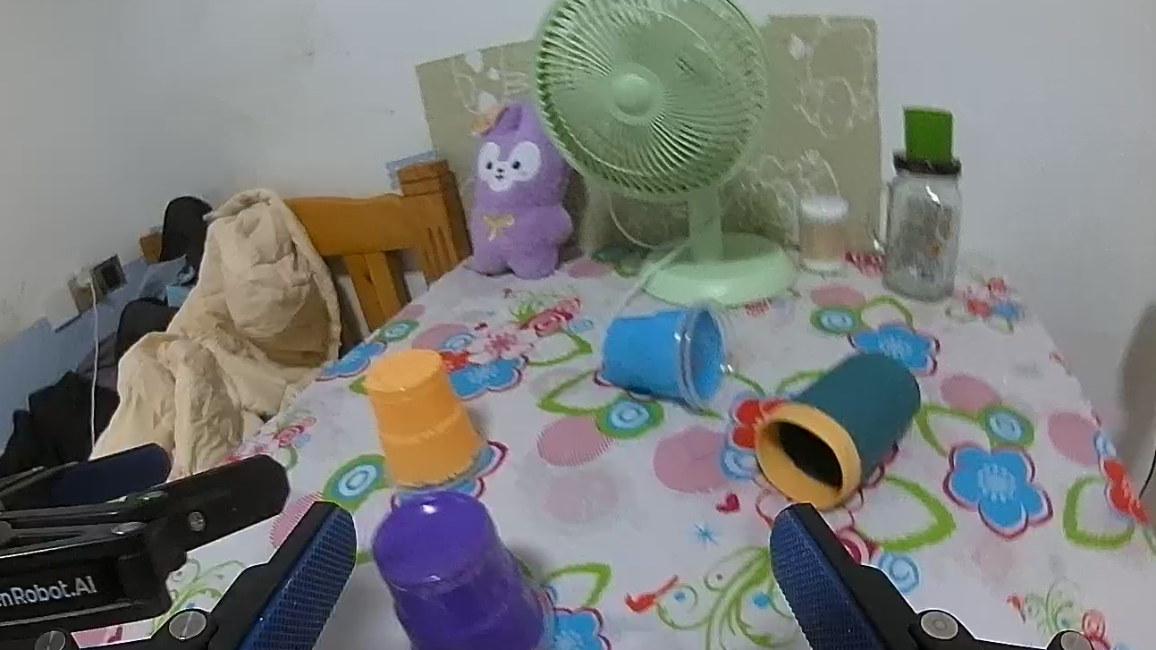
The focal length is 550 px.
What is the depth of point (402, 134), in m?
0.754
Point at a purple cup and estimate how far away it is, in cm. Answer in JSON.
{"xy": [468, 611], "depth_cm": 20.6}
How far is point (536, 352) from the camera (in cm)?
50.5
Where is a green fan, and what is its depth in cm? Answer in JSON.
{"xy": [653, 89], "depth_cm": 40.3}
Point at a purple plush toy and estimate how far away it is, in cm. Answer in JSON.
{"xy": [518, 215], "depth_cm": 64.1}
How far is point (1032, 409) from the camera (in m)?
0.303
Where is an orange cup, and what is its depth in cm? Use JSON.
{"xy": [429, 441], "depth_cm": 34.2}
